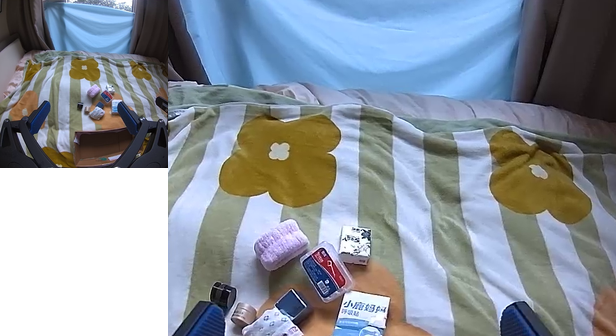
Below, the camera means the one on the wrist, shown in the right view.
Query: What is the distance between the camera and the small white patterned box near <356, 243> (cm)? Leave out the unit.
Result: 51.3
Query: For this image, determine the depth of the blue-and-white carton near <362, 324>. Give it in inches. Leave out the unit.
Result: 16.7
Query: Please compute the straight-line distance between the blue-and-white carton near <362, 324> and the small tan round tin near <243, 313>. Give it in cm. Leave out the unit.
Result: 17.7
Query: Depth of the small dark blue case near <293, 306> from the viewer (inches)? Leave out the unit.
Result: 18.0
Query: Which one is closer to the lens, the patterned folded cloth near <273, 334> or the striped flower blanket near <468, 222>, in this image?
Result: patterned folded cloth
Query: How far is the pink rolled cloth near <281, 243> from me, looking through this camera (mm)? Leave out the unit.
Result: 489
